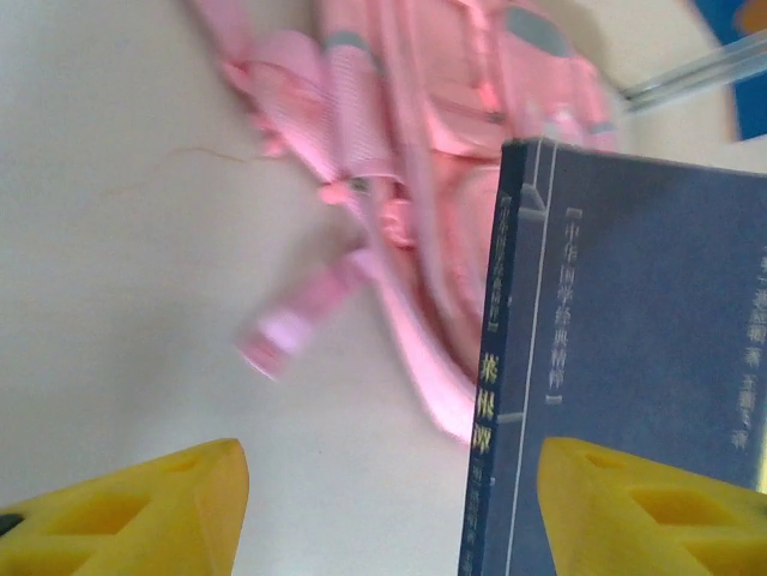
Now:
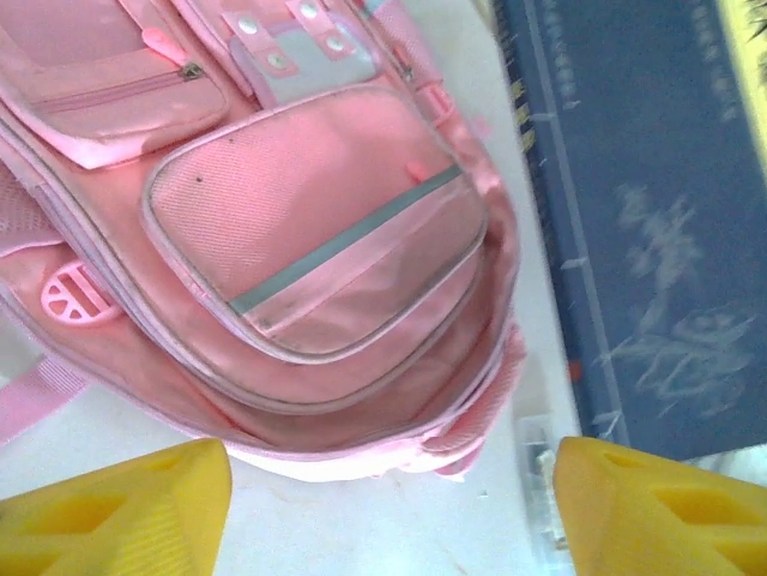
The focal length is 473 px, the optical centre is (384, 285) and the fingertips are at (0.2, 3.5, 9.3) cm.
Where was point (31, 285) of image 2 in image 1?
[375, 199]
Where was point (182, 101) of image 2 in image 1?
[491, 135]
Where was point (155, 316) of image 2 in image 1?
[437, 260]
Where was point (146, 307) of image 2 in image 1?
[435, 252]
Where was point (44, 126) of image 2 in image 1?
[436, 115]
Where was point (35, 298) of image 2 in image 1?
[380, 209]
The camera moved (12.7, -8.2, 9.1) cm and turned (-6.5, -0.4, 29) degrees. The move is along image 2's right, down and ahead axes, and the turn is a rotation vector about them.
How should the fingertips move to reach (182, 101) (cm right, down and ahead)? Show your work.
In image 1: (491, 135)
Lens distortion: small
Corrected for the turn = (491, 135) rotated by (6.5, 0.4, -29) degrees = (395, 39)
Disparity in x = 395 − 182 = 213 px
Pixels from centre = 395 − 384 = 11 px
Depth = (focal length × move right − pixels from centre × move ahead) ÷ disparity = (473 × 12.7 − 11 × 9.1) ÷ 213 = (6007.1 − 100.1) ÷ 213 = 5907 ÷ 213 = 27.7 cm
Right of the camera ≈ -12.0 cm
Down from the camera ≈ -10.9 cm
From the fingertips = (right, down, depth) − fingertips = (-12.0, -10.9, 27.7) − (0.2, 3.5, 9.3) = (-12.2, -14.4, 18.4) cm
Is that point where the fingertips would close? no
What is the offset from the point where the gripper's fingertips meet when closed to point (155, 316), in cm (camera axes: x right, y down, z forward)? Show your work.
In image 1: (437, 260)
Lens distortion: small
Corrected for the turn = (437, 260) rotated by (6.5, 0.4, -29) degrees = (409, 184)
Disparity in x = 409 − 155 = 254 px
Pixels from centre = 409 − 384 = 25 px
Depth = (focal length × move right − pixels from centre × move ahead) ÷ disparity = (473 × 12.7 − 25 × 9.1) ÷ 254 = (6007.1 − 227.5) ÷ 254 = 5779.6 ÷ 254 = 22.8 cm
Right of the camera ≈ -11.2 cm
Down from the camera ≈ 1.5 cm
From the fingertips = (right, down, depth) − fingertips = (-11.2, 1.5, 22.8) − (0.2, 3.5, 9.3) = (-11.4, -2.0, 13.5) cm
Is that point where the fingertips would close? no
